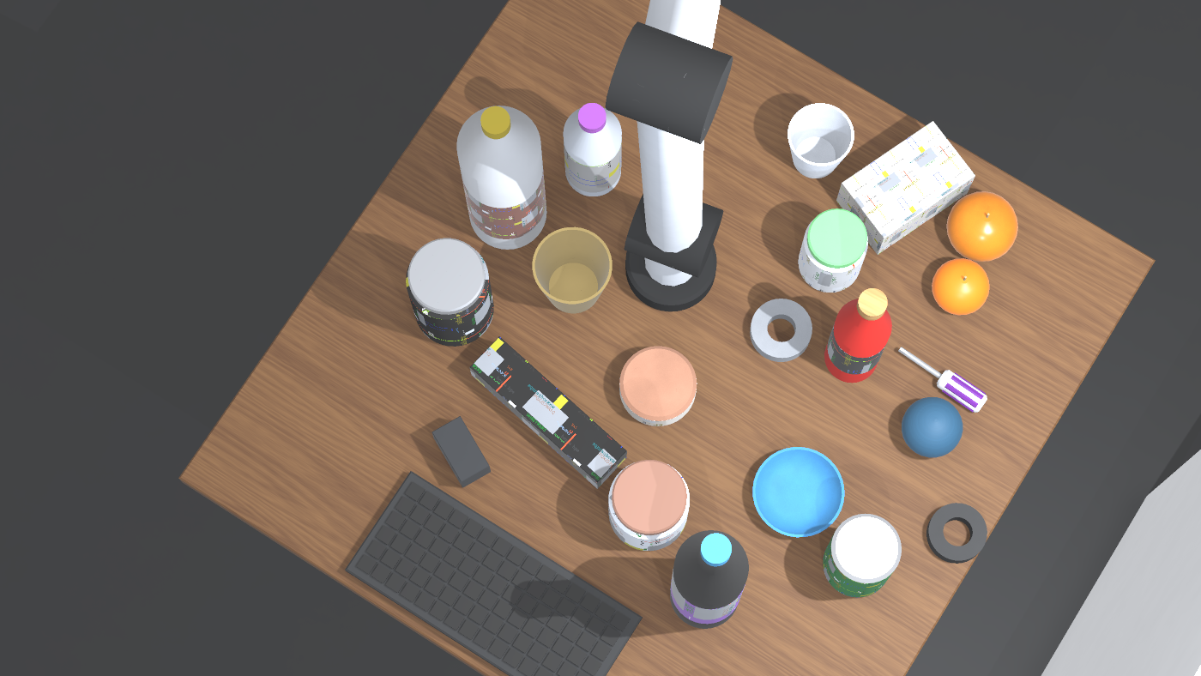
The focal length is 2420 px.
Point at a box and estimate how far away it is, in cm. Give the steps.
Pixel: (548, 412)
Edge pixels: (483, 353), (613, 471)
Size in pixels = √((613 − 483)² + (471 − 353)²) = 176 px
Physical size ≈ 19.5 cm
Distance = focal length × physical size ÷ size in pixels = 2420 × 19.5 ÷ 176 = 268.1 cm
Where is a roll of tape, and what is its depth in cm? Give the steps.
Pixel: (786, 313)
Edge pixels: (773, 360), (788, 299)
Size in pixels = √((788 − 773)² + (360 − 299)²) = 63 px
Physical size ≈ 7.2 cm
Distance = focal length × physical size ÷ size in pixels = 2420 × 7.2 ÷ 63 = 276.6 cm
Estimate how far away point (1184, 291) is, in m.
3.65
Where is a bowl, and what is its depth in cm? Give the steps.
Pixel: (798, 491)
Edge pixels: (752, 491), (843, 491)
Size in pixels = 843 − 752 = 91 px
Physical size ≈ 10.0 cm
Distance = focal length × physical size ÷ size in pixels = 2420 × 10.0 ÷ 91 = 265.9 cm
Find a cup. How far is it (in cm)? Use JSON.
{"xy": [819, 139], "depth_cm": 275.8}
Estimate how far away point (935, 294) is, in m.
2.68
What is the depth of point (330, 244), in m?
3.67
